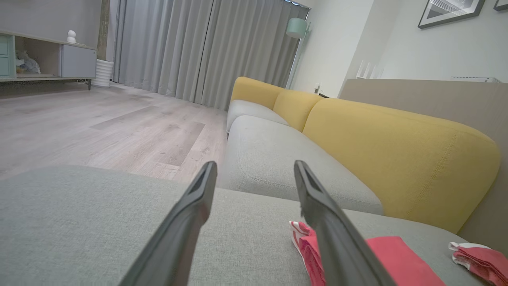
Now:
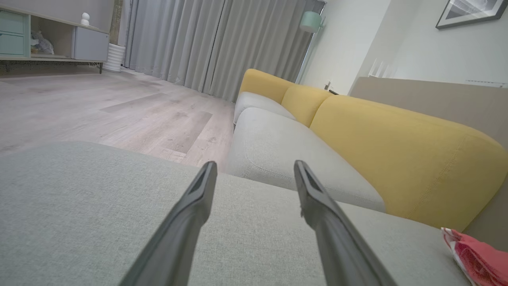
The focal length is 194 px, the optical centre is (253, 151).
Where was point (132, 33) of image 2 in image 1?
[120, 47]
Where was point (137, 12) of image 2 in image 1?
[124, 27]
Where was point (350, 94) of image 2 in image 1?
[340, 97]
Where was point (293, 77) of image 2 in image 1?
[283, 82]
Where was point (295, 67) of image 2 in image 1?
[284, 73]
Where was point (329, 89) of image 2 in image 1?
[319, 92]
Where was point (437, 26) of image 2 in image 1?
[419, 25]
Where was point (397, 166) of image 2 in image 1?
[392, 166]
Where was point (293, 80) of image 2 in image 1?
[283, 86]
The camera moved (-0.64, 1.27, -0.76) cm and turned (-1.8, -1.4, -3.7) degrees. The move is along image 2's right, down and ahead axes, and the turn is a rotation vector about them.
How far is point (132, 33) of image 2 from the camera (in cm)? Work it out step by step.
Same point in image 1: (120, 47)
Lens distortion: small
Corrected for the turn = (120, 47) rotated by (1.8, 1.4, 3.7) degrees = (132, 32)
Shift in y = 32 - 33 = -1 px, too small to triangulate
Estimated depth ≈ 302.7 cm
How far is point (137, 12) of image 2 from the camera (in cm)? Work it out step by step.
Same point in image 1: (124, 27)
Lens distortion: small
Corrected for the turn = (124, 27) rotated by (1.8, 1.4, 3.7) degrees = (137, 12)
Shift in x = 137 - 137 = 0 px, too small to triangulate
Estimated depth ≈ 293.2 cm
